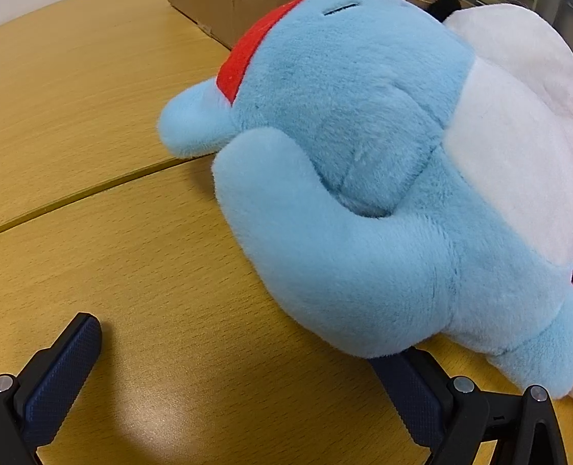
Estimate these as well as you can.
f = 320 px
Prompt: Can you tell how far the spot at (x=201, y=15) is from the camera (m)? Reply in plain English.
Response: Seen from the camera, the spot at (x=201, y=15) lies at a depth of 0.262 metres.

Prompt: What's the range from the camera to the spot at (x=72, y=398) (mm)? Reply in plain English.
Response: Seen from the camera, the spot at (x=72, y=398) lies at a depth of 71 millimetres.

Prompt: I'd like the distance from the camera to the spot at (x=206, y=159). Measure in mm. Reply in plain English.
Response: The depth of the spot at (x=206, y=159) is 169 millimetres.

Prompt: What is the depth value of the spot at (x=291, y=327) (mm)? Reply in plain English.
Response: The camera sees the spot at (x=291, y=327) at a depth of 123 millimetres.

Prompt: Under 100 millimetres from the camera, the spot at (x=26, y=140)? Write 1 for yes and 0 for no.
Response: 0

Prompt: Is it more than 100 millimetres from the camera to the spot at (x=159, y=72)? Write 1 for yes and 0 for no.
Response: 1

